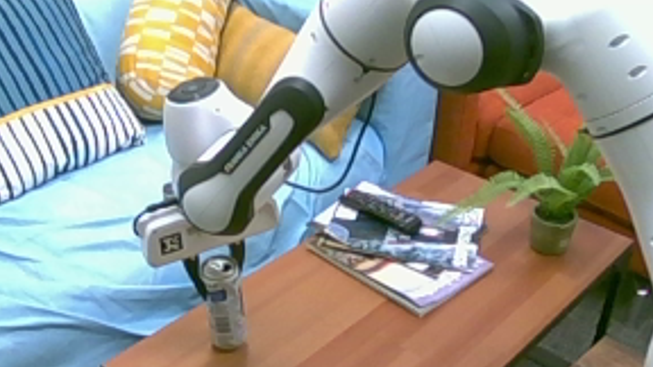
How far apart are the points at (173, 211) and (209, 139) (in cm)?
13.9
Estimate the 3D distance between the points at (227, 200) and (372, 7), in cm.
28.1
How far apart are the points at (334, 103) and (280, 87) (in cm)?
5.9
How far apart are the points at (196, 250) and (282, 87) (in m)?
0.38
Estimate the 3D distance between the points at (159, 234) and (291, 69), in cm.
36.3
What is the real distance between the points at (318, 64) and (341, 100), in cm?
4.5
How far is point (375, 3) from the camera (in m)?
0.86
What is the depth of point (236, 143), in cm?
98.8
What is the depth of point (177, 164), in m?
1.15
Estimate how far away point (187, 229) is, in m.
1.23
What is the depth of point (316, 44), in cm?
91.9
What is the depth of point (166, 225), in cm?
120.5
